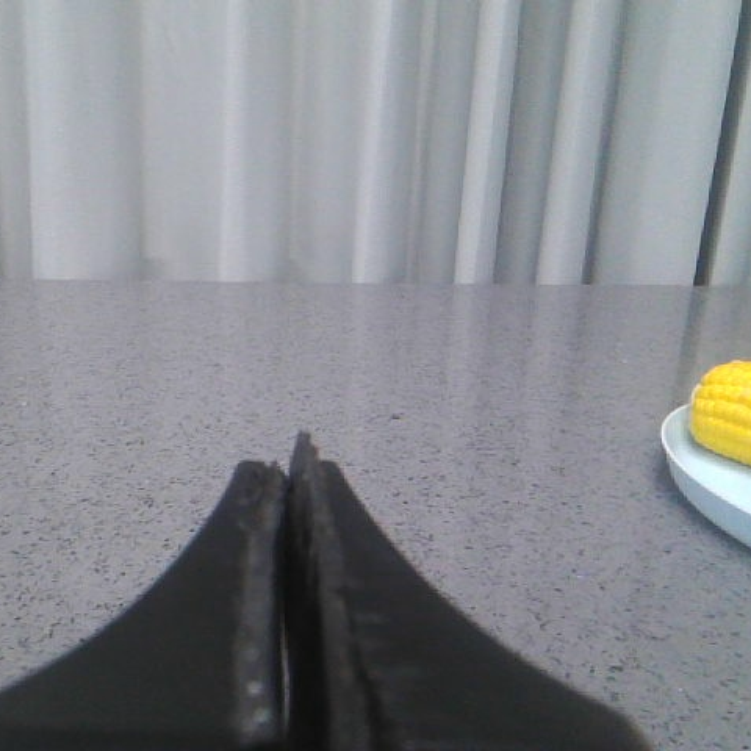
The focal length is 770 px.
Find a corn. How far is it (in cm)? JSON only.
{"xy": [739, 418], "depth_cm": 36.4}
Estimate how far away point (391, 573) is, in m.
0.085
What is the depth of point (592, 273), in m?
0.804
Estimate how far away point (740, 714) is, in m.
0.226
